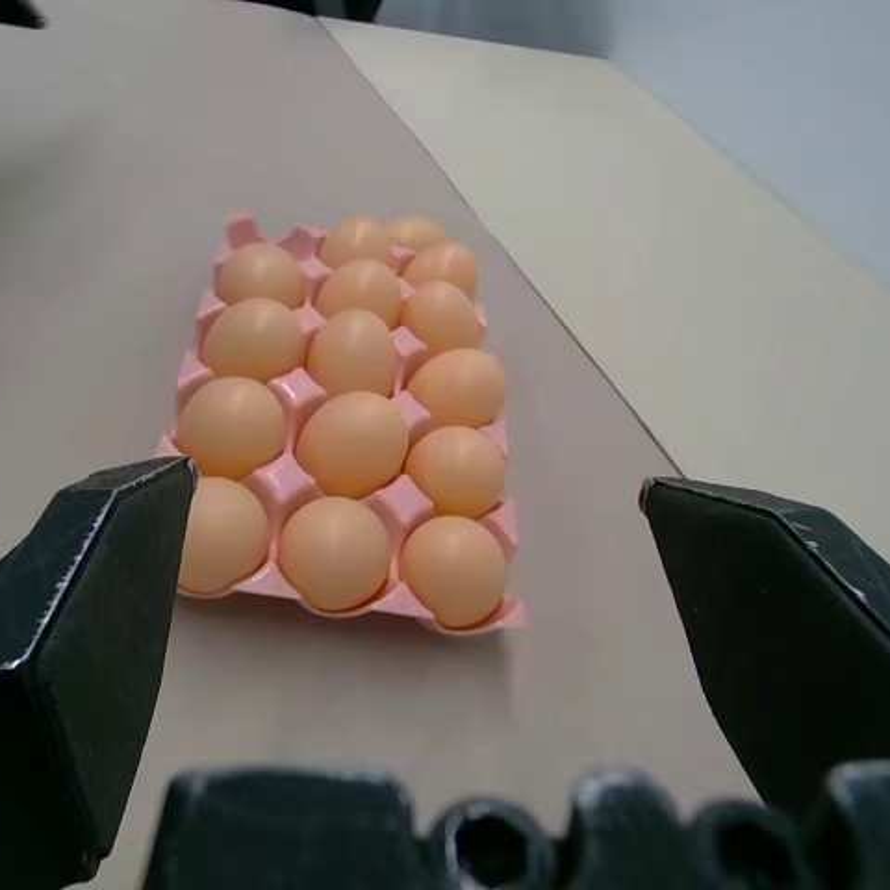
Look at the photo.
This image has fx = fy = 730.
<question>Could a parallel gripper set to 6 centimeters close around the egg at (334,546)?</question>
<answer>yes</answer>
